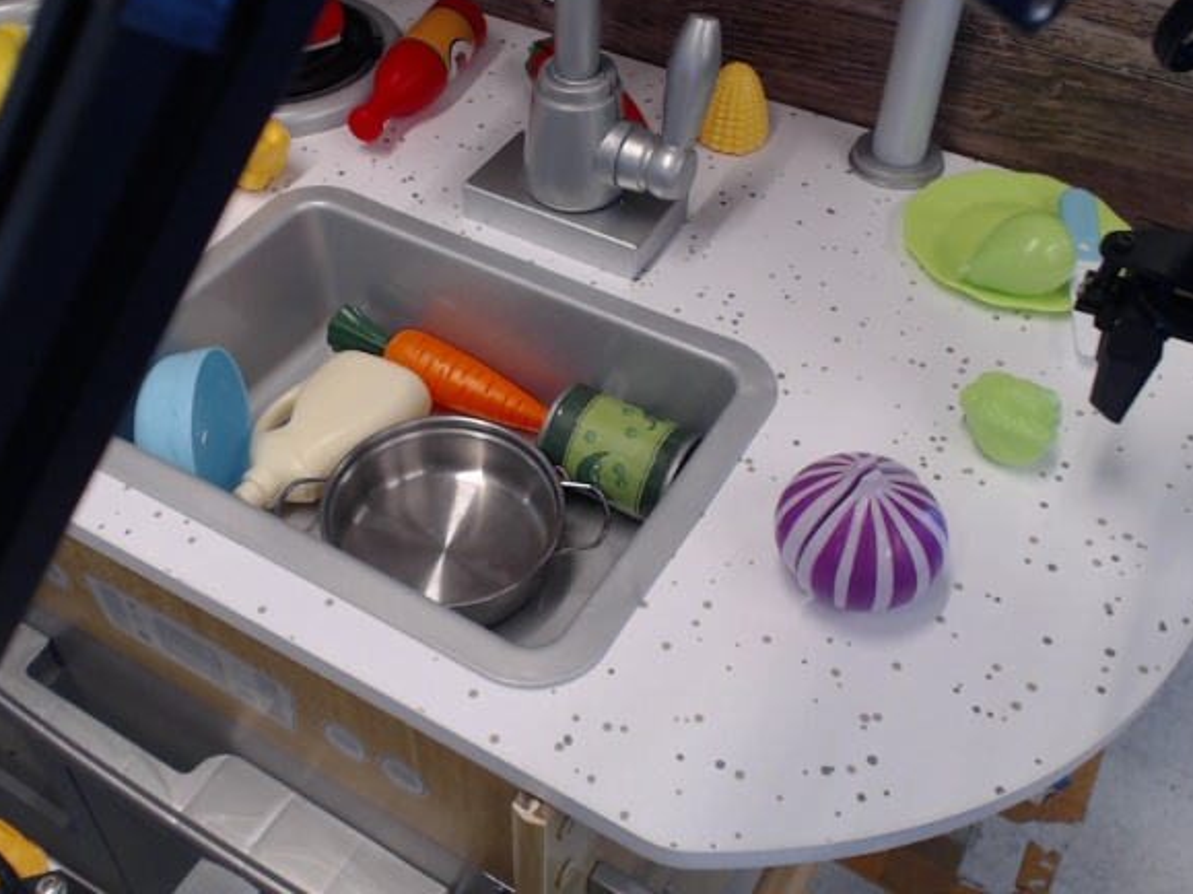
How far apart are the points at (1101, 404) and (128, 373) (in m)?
0.364
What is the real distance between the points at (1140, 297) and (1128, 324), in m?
0.010
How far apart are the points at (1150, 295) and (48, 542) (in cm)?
34.7
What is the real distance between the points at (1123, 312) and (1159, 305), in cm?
1.0
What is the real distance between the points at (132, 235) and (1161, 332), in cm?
34.7
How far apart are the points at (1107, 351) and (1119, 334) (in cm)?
0.9
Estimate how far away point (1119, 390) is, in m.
0.411
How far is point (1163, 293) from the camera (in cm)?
38.8
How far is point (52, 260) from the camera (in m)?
0.125
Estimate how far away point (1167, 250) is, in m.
0.384
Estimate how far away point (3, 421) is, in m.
0.133
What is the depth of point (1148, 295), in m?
0.388
